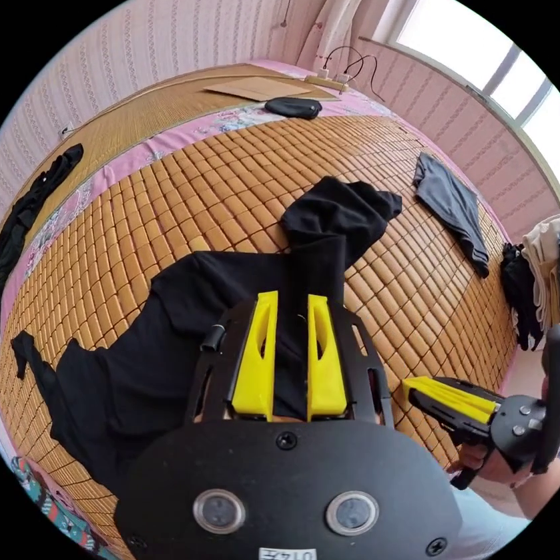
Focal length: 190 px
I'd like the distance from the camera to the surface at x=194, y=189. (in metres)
0.28 m

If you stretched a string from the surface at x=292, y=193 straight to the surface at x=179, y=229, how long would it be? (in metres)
0.18 m

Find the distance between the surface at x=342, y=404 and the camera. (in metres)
0.06 m

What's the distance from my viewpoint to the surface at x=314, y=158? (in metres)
0.33 m

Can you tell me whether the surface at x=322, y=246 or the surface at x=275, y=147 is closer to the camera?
The surface at x=322, y=246

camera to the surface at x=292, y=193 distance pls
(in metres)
0.29 m

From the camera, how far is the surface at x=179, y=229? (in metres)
0.25 m

